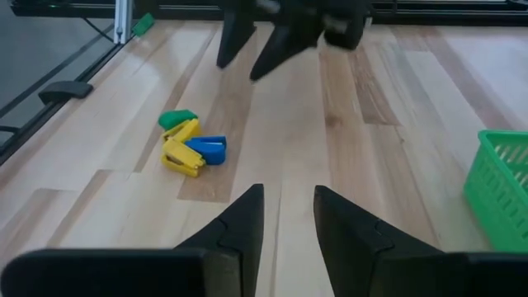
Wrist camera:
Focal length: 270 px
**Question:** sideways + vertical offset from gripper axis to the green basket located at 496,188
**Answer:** right 15.2 cm, down 3.5 cm

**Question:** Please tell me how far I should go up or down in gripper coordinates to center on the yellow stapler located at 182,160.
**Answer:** down 3.8 cm

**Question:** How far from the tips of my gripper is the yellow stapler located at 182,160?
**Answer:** 15.7 cm

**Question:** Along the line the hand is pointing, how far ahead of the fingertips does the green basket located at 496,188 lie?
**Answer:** 7.0 cm

